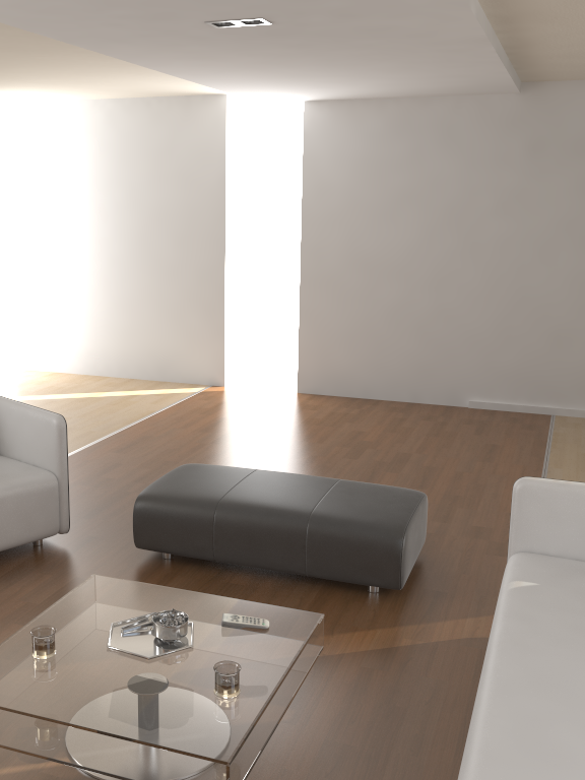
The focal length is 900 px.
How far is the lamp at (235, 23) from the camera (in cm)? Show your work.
Opposite edges: (211, 25), (270, 21)
Actual size ≈ 28.1 cm
Size in the image = sqrt((270 - 211)^2 + (25 - 21)^2) = 59 px
Depth = focal length * actual size / size in the image = 900 * 28.1 / 59 = 428.6 cm
